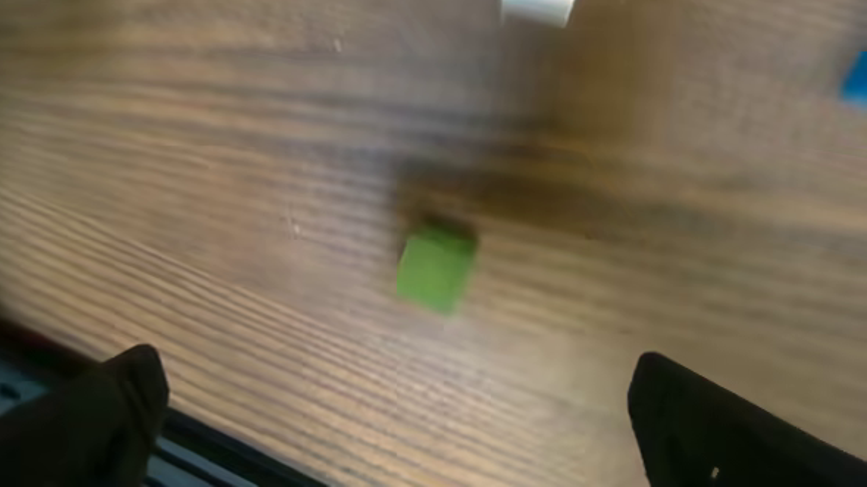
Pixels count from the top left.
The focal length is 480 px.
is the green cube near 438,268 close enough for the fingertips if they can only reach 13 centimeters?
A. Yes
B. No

A. Yes

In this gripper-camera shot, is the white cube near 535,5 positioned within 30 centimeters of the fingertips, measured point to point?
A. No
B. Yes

B. Yes

